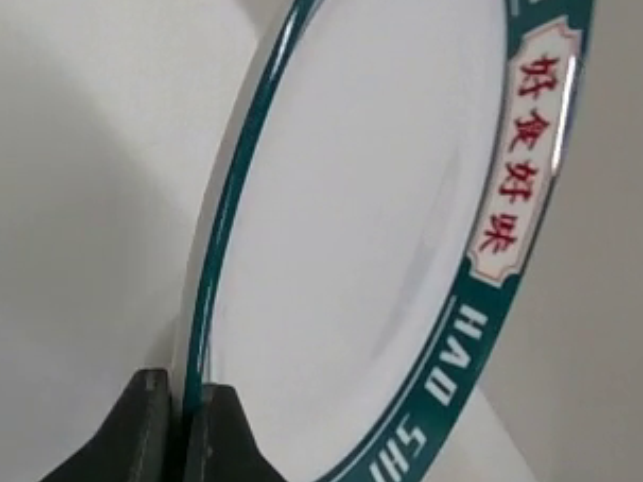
Query: Say which is more distant from the camera: point column 334, row 132 or point column 402, row 291.
Result: point column 402, row 291
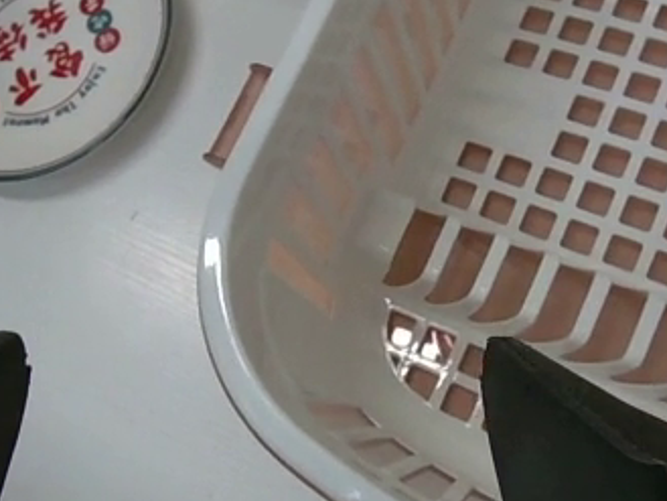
Query: Say which is more distant from the camera: point column 558, row 475 or point column 69, row 90.
Result: point column 69, row 90
